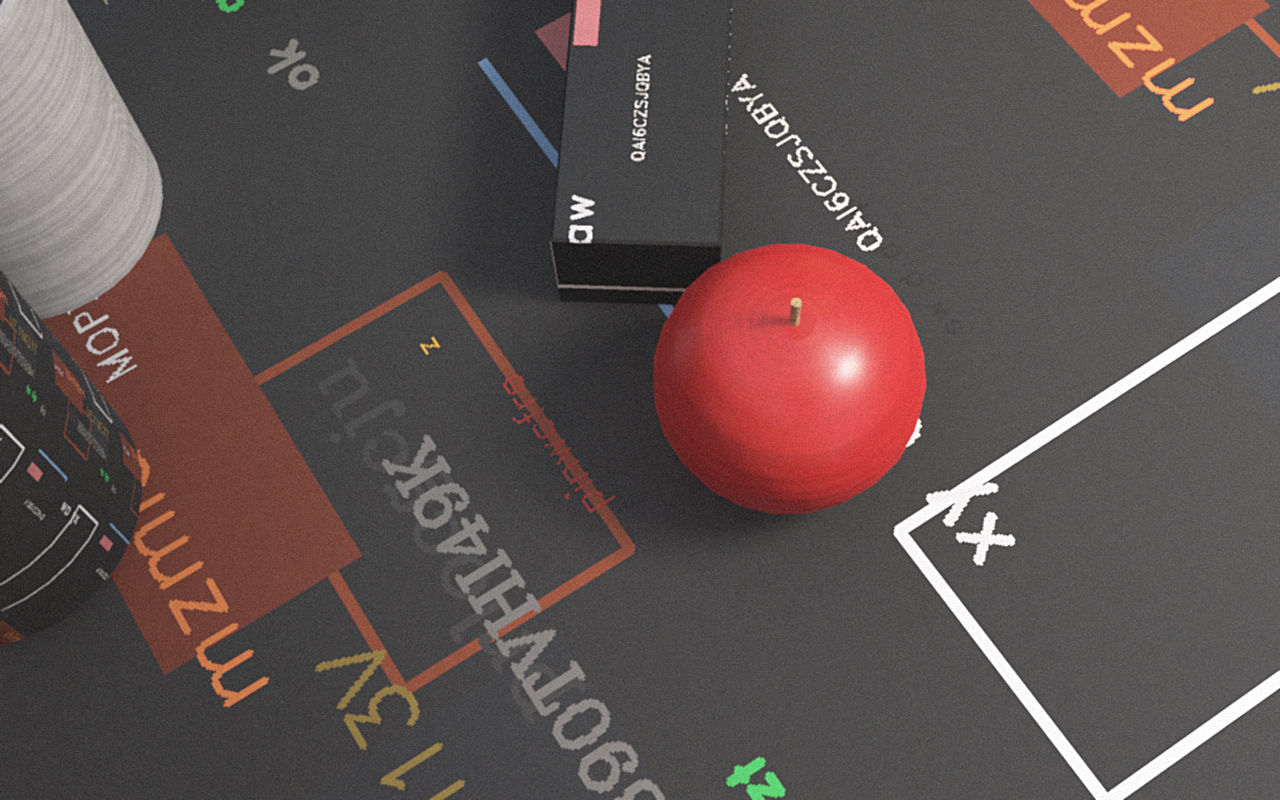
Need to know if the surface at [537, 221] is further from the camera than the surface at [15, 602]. yes
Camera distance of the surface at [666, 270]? roughly 18.0 inches
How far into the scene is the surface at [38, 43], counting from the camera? roughly 16.1 inches
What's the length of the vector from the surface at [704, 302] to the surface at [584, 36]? roughly 4.2 inches
